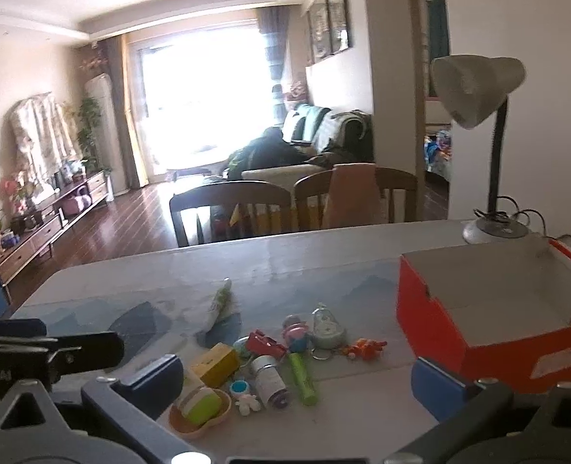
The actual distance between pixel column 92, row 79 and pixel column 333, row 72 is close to 11ft.
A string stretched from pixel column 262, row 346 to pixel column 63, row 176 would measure 13ft.
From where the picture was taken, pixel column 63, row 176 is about 12ft away.
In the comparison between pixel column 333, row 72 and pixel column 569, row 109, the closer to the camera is pixel column 569, row 109.
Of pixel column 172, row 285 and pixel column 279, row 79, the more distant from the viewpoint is pixel column 279, row 79.
